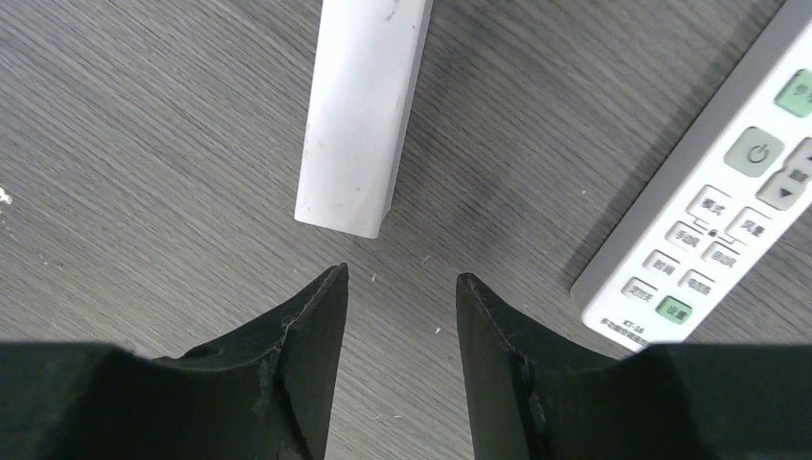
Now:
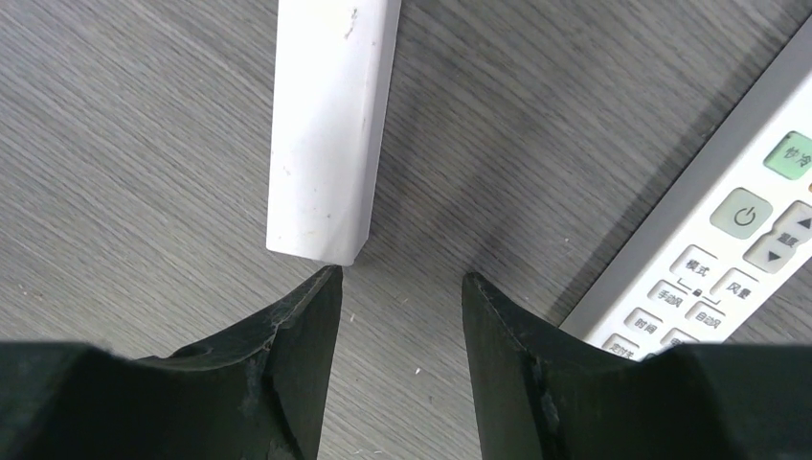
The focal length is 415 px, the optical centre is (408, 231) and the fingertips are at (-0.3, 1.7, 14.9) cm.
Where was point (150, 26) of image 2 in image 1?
out of view
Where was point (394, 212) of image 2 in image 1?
[417, 169]
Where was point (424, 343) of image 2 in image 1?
[445, 301]
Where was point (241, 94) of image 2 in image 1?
[268, 54]
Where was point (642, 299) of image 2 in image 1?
[660, 241]
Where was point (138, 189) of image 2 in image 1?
[163, 152]
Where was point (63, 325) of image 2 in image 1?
[83, 295]
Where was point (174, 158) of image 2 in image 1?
[200, 120]
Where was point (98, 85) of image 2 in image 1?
[126, 49]
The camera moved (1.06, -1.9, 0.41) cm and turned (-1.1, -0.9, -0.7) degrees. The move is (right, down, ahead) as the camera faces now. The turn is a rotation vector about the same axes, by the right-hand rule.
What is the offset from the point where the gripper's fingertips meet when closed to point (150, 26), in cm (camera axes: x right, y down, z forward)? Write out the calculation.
Same point in image 1: out of view, so can't triangulate
Estimated depth ~ 13.8 cm
Right of the camera = (x - centre x) * depth / focal length = (150 - 408) * 13.8 / 415 = -8.6 cm
Down from the camera = (y - centre y) * depth / focal length = (26 - 231) * 13.8 / 415 = -6.8 cm
From the fingertips = (right, down, depth) - fingertips = (-8.6, -6.8, 13.8) - (-0.3, 1.7, 14.9) = (-8.3, -8.5, -1.1) cm
Between the fingers? no
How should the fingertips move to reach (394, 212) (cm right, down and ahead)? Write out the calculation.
Same point in image 1: (417, 169)
Lens distortion: small
With the camera's turn undone = (417, 169) rotated by (1.1, 0.9, 0.7) degrees = (424, 161)
Parallax in y = 161 - 212 = -51 px
Pixels from centre = 161 - 231 = -70 px
Depth = (focal length * move down - pixels from centre * move ahead) / parallax = (415 * (-1.9) - (-70) * 0.41) / (-51) = (-788.5 - (-28.7)) / (-51) = -759.8 / (-51) = 14.9 cm
Right of the camera = (x - centre x) * depth / focal length = (394 - 408) * 14.9 / 415 = -0.5 cm
Down from the camera = (y - centre y) * depth / focal length = (212 - 231) * 14.9 / 415 = -0.7 cm
From the fingertips = (right, down, depth) - fingertips = (-0.5, -0.7, 14.9) - (-0.3, 1.7, 14.9) = (-0.2, -2.4, 0.0) cm
Between the fingers? no
